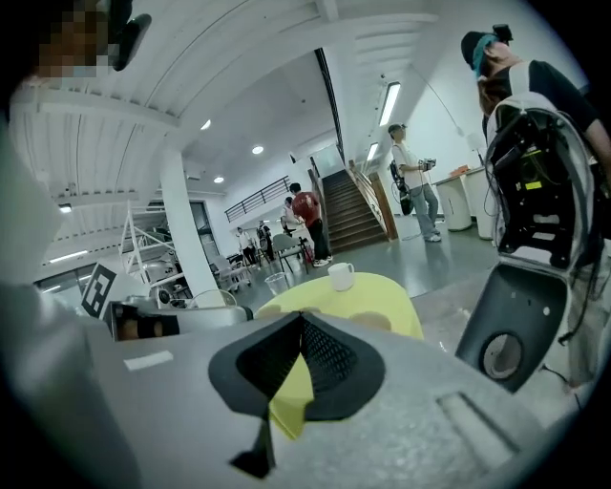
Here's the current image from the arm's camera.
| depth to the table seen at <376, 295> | 0.4 m |
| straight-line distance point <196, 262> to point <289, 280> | 1.5 m |
